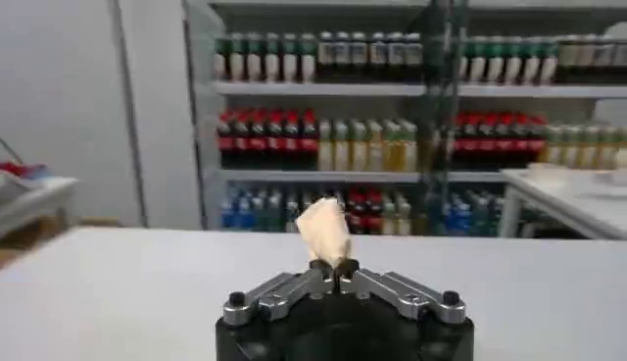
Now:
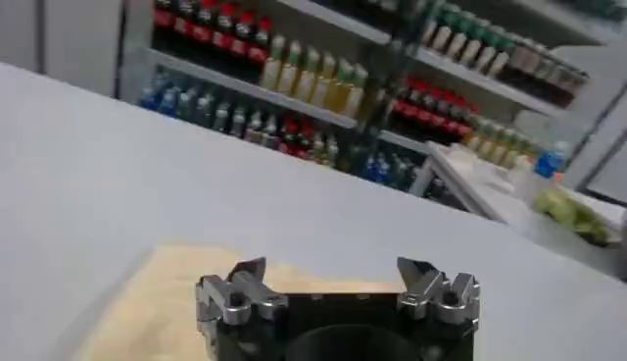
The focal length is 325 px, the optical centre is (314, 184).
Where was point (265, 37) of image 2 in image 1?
[312, 127]
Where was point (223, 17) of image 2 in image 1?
[273, 123]
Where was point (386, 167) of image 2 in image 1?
[465, 207]
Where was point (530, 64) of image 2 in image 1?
[585, 56]
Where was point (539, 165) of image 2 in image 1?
out of view
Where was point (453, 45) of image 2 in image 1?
[491, 71]
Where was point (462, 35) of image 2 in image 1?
[498, 59]
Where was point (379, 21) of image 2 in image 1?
[410, 77]
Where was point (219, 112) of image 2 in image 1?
[290, 204]
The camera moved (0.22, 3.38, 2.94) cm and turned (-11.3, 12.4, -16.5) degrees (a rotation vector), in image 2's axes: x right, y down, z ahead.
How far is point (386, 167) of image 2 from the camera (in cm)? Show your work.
Match in image 1: (465, 207)
Lens distortion: small
With the camera's turn undone = (465, 207) rotated by (11.3, -12.4, 16.5) degrees = (384, 173)
Parallax in y = 173 - 167 = 6 px, too small to triangulate
Depth by eye ≈ 151.2 cm
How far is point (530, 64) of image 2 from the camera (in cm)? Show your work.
Match in image 1: (585, 56)
Lens distortion: small
With the camera's turn undone = (585, 56) rotated by (11.3, -12.4, 16.5) degrees = (527, 72)
Parallax in y = 72 - 64 = 8 px, too small to triangulate
Depth by eye ≈ 139.9 cm
